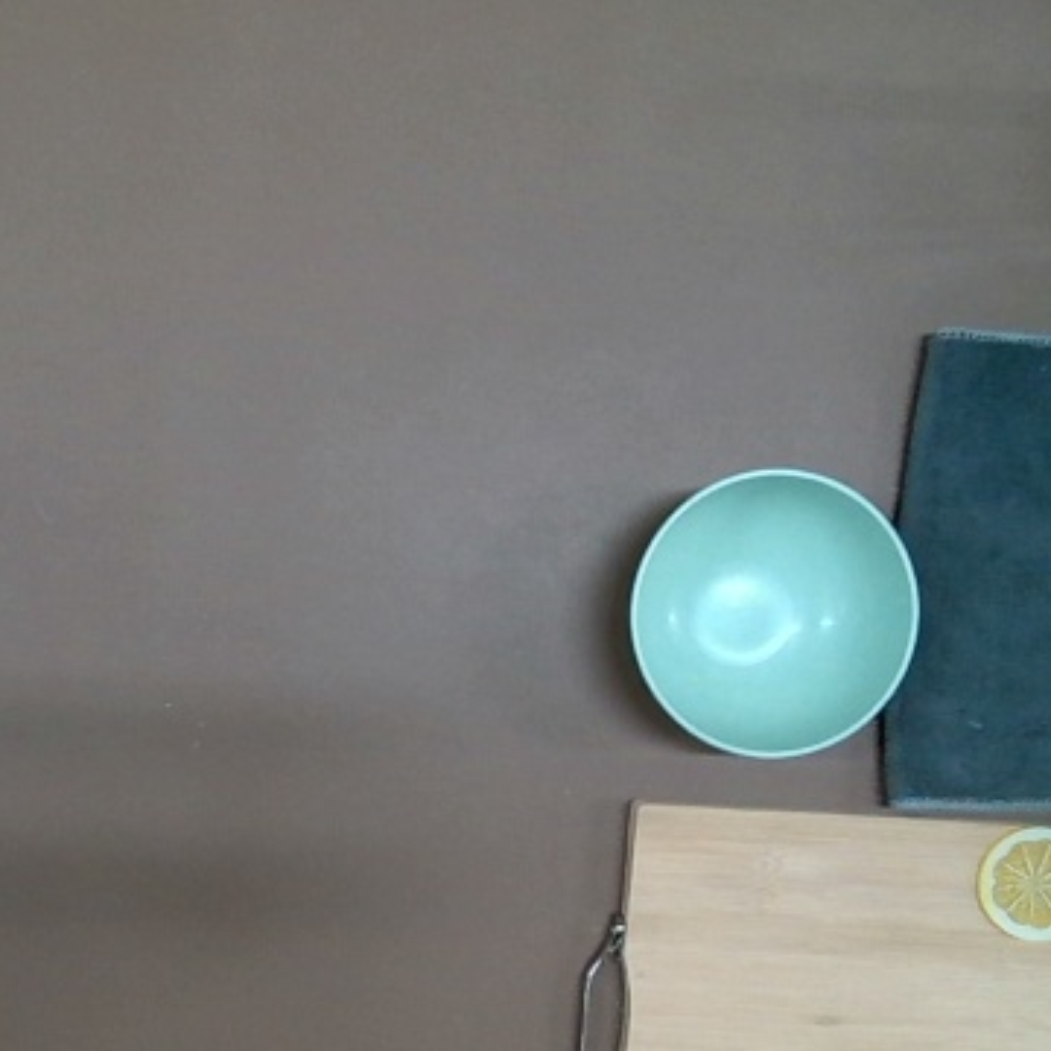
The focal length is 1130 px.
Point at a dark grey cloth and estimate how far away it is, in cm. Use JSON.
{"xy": [1023, 509], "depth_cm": 56.2}
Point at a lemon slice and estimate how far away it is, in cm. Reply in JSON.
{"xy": [1034, 883], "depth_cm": 56.6}
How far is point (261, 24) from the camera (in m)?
0.556
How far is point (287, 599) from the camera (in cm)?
57.5
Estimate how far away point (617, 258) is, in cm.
56.1
